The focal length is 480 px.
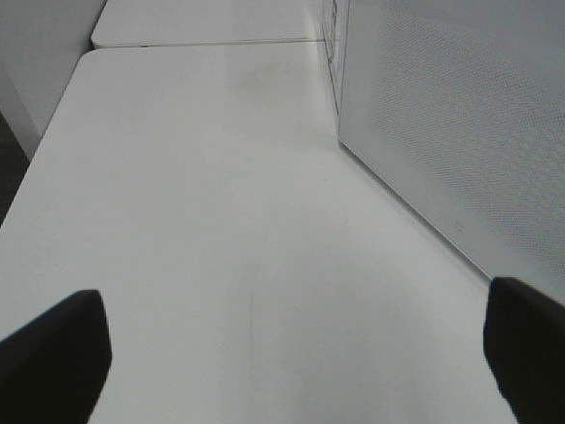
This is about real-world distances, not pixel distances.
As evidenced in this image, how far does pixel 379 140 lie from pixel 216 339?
9.55 inches

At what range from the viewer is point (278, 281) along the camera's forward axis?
0.433 m

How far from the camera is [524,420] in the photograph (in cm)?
10.6

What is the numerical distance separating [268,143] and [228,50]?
21.2 cm

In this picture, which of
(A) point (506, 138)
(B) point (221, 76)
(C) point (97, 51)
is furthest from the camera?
(C) point (97, 51)

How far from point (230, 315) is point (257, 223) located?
101 mm

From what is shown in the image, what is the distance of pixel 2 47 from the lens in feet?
1.630

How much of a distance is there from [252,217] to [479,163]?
0.219 meters

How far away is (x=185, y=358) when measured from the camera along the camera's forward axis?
1.281ft

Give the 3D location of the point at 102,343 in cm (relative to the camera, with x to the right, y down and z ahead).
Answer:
(-4.4, 3.2, 12.0)

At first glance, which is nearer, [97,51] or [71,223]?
[71,223]

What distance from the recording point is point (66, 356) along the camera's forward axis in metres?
0.103

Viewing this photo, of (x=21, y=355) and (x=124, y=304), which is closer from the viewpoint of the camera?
(x=21, y=355)

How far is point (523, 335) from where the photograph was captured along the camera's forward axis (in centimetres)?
10.4

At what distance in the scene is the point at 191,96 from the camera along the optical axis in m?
0.616

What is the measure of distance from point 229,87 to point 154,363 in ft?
1.219

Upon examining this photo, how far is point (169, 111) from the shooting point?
0.598 meters

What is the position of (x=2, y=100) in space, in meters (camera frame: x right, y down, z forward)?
(-0.307, -0.122, 0.532)

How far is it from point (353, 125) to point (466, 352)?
24.5 centimetres

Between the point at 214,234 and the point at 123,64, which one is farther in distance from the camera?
the point at 123,64

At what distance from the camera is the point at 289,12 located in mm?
751

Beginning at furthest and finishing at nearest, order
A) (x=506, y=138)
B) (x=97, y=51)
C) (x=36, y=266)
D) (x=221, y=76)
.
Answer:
(x=97, y=51) > (x=221, y=76) > (x=36, y=266) > (x=506, y=138)

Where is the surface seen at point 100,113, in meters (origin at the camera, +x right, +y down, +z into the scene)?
(-0.226, -0.123, 0.600)
